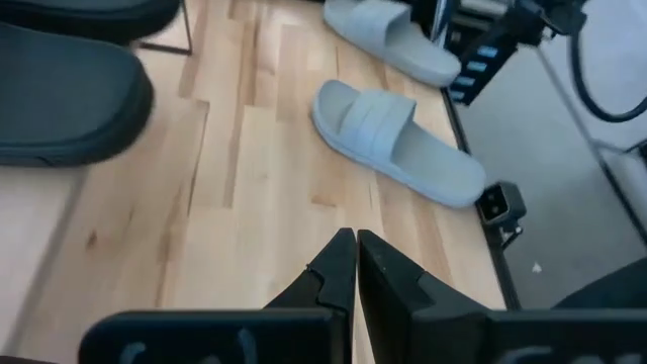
> is the gripper right of the carried slide at pixel (367, 126)
(yes/no)
No
> Give me the depth of the carried slide at pixel (367, 126). No need to be exact.
407 millimeters
